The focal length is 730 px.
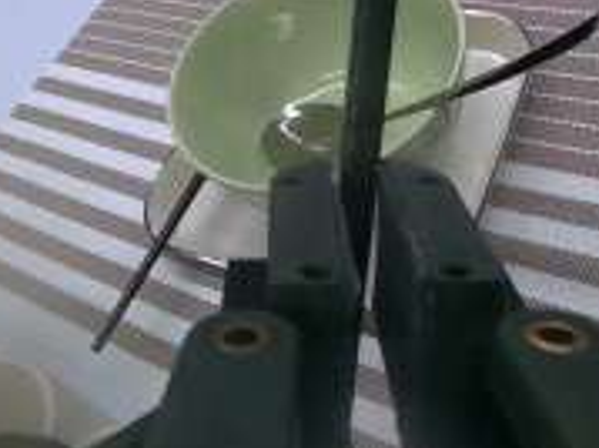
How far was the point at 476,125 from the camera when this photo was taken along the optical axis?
313 mm

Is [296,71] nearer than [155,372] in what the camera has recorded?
No

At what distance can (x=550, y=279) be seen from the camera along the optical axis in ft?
0.887

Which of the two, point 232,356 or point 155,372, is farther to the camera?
point 155,372

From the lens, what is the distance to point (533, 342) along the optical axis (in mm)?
71

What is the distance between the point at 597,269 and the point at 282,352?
22.5cm

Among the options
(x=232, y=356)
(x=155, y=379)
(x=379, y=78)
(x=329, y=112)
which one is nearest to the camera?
(x=232, y=356)

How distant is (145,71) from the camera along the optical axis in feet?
1.350

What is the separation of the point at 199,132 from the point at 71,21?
0.222 metres

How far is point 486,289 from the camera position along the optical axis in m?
0.077

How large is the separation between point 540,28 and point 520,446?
304mm

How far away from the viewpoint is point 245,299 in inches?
3.49

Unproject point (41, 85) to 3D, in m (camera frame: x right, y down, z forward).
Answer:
(-0.158, -0.085, 0.439)

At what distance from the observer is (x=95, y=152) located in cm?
38.9

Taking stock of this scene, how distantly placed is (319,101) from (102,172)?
4.92 inches

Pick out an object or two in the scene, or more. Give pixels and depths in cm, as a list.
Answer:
- green bowl (319, 61): 33.2 cm

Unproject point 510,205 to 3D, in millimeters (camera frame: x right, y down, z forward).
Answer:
(84, -8, 291)

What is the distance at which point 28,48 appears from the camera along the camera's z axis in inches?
18.27
